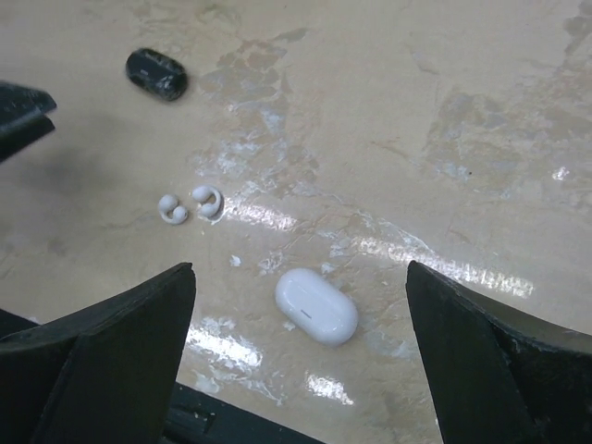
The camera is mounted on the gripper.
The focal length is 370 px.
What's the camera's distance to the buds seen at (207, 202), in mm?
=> Roughly 324 mm.
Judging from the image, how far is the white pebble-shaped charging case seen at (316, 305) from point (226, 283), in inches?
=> Roughly 3.4 in.
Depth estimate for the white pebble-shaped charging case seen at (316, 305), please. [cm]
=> Roughly 26.3 cm.
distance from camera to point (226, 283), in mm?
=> Roughly 305 mm.
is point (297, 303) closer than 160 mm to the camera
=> No.
